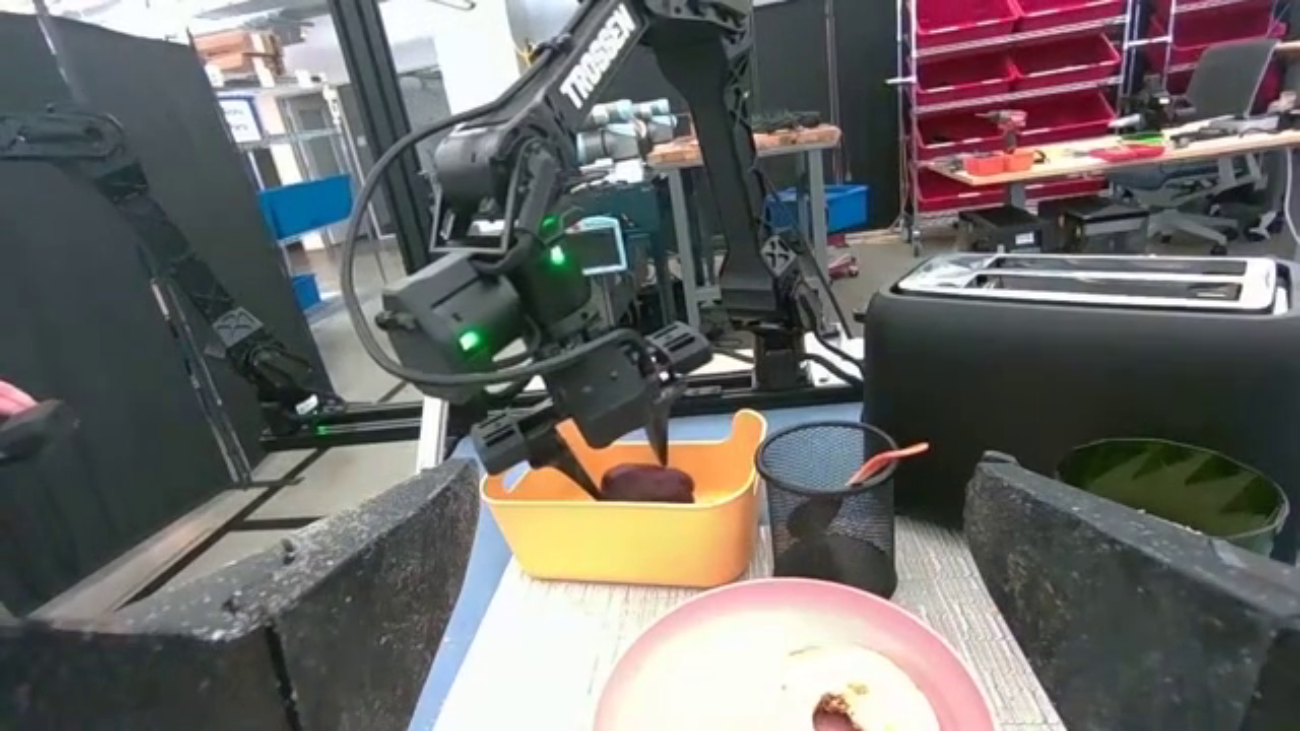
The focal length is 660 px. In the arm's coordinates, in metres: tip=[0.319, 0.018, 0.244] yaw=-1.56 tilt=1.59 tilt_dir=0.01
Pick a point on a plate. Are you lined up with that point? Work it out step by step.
Plate: at (697, 673)
Spot straight below the gripper: below the image
Error right in the image ~ -0.026 m
Error up in the image ~ 0.194 m
Image right, in the arm's axes = (cos(yaw), sin(yaw)) = (cos(-1.56), sin(-1.56)) = (0.011, -1.000)
Image up, in the arm's axes = (-sin(yaw), cos(yaw)) = (1.000, 0.011)
Move = error right * image right + error up * image up = -0.026 * (0.011, -1.000) + 0.194 * (1.000, 0.011) = (0.194, 0.028) m
New position = tip + move = (0.319, 0.018) + (0.194, 0.028) = (0.513, 0.046) m
Length of the move = sqrt(0.194**2 + 0.028**2) = 0.196 m
Lined up (within 0.02 m)? 0.196 >= 0.02, so no
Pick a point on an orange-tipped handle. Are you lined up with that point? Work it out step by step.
Orange-tipped handle: at (874, 466)
Spot straight below the gripper: below the image
Error right in the image ~ 0.097 m
Error up in the image ~ 0.253 m
Image right, in the arm's axes = (cos(yaw), sin(yaw)) = (cos(-1.56), sin(-1.56)) = (0.011, -1.000)
Image up, in the arm's axes = (-sin(yaw), cos(yaw)) = (1.000, 0.011)
Move = error right * image right + error up * image up = 0.097 * (0.011, -1.000) + 0.253 * (1.000, 0.011) = (0.254, -0.094) m
New position = tip + move = (0.319, 0.018) + (0.254, -0.094) = (0.573, -0.076) m
Length of the move = sqrt(0.254**2 + (-0.094)**2) = 0.271 m
Lined up (within 0.02 m)? 0.271 >= 0.02, so no
